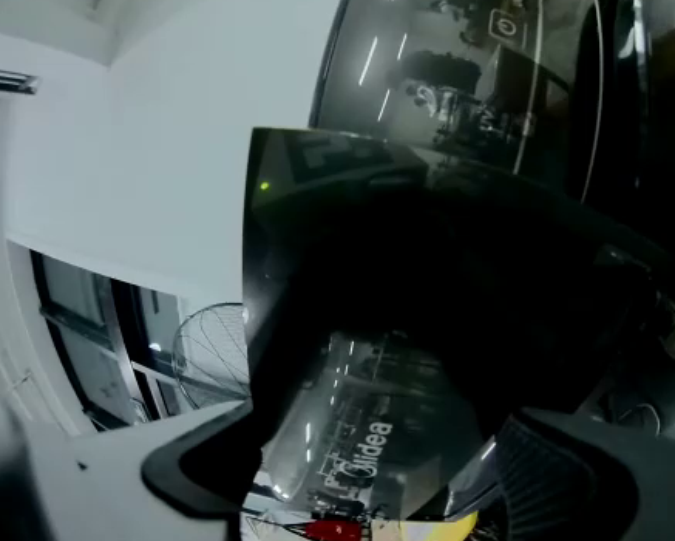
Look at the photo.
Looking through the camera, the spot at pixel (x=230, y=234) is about 0.959 meters away.
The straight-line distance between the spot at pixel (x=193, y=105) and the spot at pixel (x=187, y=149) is 0.178 meters.
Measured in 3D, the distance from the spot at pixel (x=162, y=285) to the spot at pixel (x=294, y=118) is 0.949 meters.
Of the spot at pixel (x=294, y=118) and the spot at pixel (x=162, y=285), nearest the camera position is the spot at pixel (x=294, y=118).
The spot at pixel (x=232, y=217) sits 0.941 meters from the camera.
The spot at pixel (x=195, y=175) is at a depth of 0.898 meters.
